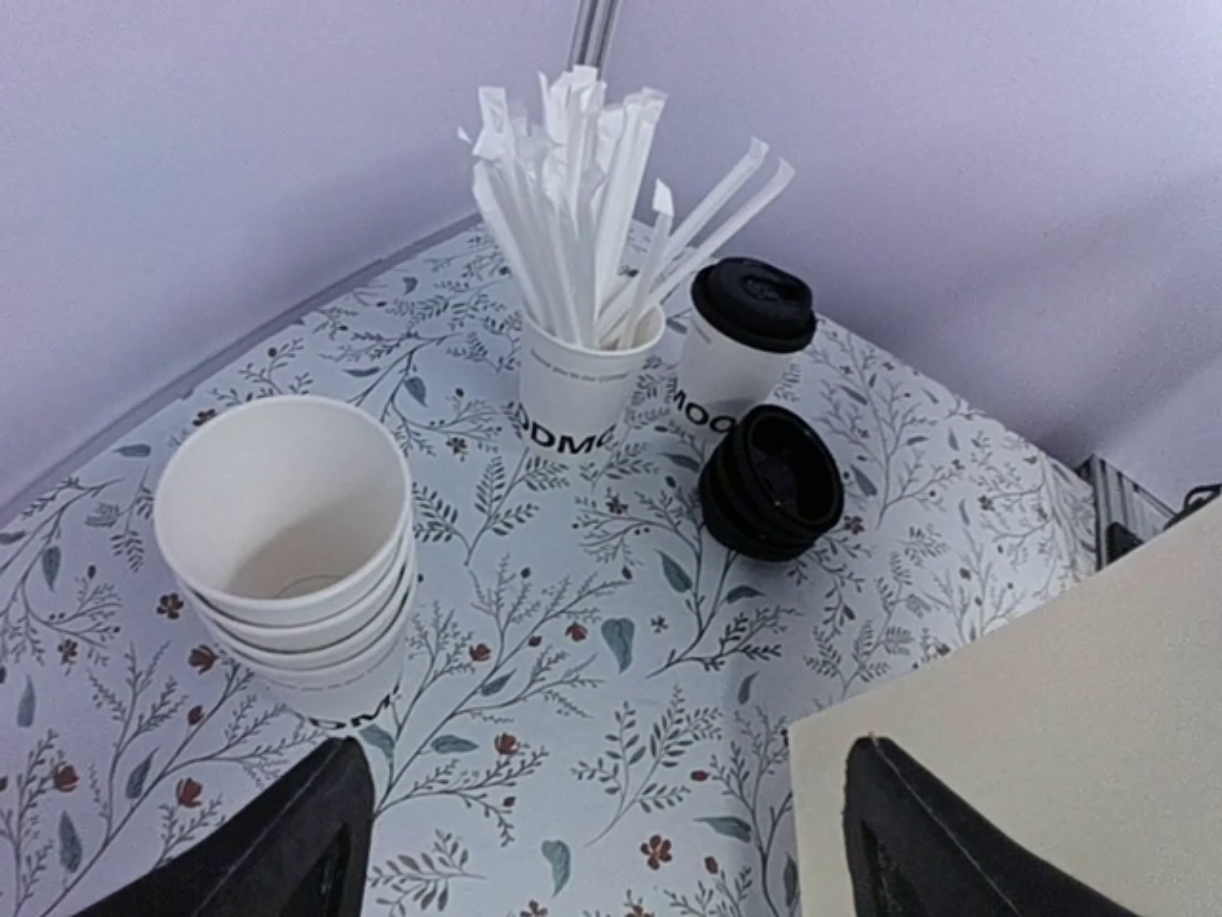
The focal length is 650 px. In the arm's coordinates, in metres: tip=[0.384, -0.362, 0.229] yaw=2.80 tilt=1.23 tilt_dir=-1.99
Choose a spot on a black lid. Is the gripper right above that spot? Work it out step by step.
Black lid: pixel (757, 304)
Spot straight below the gripper: (499, 892)
Gap right in the image ≈ 0.118 m
Gap up in the image ≈ 0.317 m
Image right, in the arm's axes = (cos(yaw), sin(yaw)) = (cos(2.80), sin(2.80)) = (-0.942, 0.335)
Image up, in the arm's axes = (-sin(yaw), cos(yaw)) = (-0.335, -0.942)
Move = gap right × image right + gap up × image up = 0.118 × (-0.942, 0.335) + 0.317 × (-0.335, -0.942) = (-0.217, -0.259) m
Goal = tip + move = (0.384, -0.362) + (-0.217, -0.259) = (0.167, -0.621) m
Distance to move = √((-0.217)² + (-0.259)²) = 0.338 m
Lined up (within 0.02 m)? 0.338 ≥ 0.02, so no
